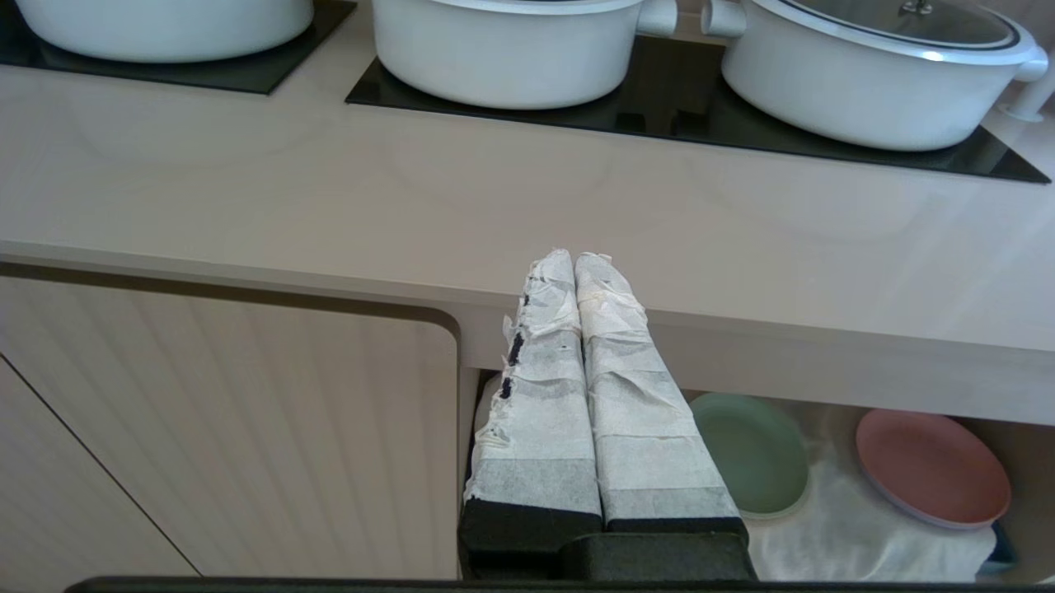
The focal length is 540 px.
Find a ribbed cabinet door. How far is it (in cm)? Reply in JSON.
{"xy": [231, 427], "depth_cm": 52.5}
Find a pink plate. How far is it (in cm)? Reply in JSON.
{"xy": [931, 466], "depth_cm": 79.7}
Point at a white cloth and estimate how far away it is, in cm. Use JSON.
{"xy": [850, 535], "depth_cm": 73.6}
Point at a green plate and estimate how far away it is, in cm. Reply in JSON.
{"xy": [753, 453], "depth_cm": 79.5}
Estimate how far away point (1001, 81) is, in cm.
57.3
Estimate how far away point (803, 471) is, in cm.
77.6
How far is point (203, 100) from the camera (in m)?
0.555
